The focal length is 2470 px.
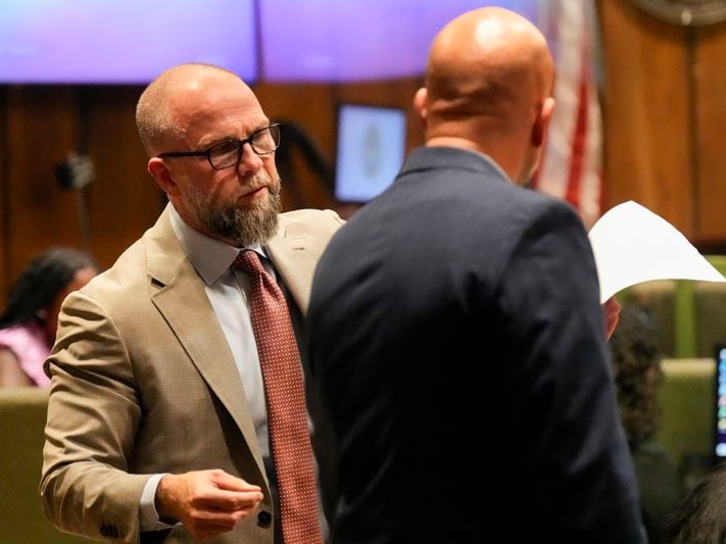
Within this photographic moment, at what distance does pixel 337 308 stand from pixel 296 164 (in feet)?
31.0

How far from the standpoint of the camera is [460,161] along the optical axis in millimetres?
2776

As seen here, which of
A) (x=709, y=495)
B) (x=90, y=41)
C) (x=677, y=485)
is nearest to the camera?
(x=709, y=495)

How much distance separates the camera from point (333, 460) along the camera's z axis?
4.00 m

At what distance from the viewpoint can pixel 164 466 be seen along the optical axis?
378 centimetres

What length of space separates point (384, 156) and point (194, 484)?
28.9ft

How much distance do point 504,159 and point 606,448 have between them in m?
0.40

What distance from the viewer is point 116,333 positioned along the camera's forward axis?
3.76 m

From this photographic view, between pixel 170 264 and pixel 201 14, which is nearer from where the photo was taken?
pixel 170 264

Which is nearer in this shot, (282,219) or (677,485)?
(282,219)

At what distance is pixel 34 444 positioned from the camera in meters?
6.04

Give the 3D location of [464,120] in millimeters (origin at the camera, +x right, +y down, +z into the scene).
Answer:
(114, -171, 2792)

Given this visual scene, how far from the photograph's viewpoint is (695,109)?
1254 cm

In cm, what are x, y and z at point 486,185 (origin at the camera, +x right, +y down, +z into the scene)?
(14, -9, 270)

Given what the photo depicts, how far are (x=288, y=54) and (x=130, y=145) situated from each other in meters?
0.89

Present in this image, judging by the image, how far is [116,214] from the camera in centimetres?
1191

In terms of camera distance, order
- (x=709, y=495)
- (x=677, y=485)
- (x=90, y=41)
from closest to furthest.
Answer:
(x=709, y=495) → (x=677, y=485) → (x=90, y=41)

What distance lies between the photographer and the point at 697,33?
40.8 feet

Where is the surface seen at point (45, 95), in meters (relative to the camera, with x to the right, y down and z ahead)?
(-1.51, -0.84, 11.72)

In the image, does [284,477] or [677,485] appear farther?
[677,485]

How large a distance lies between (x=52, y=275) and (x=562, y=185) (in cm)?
375

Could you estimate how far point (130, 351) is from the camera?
148 inches

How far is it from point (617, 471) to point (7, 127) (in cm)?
939
